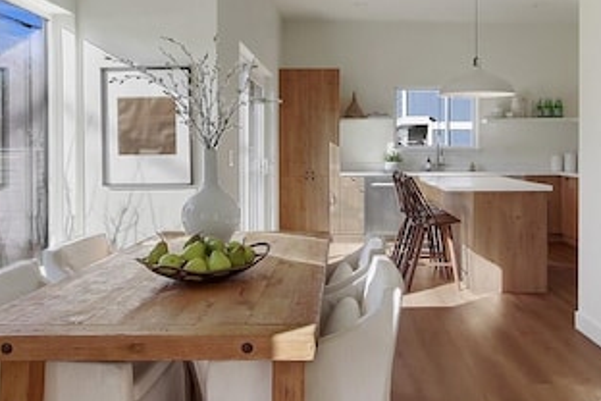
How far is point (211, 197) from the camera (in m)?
2.611
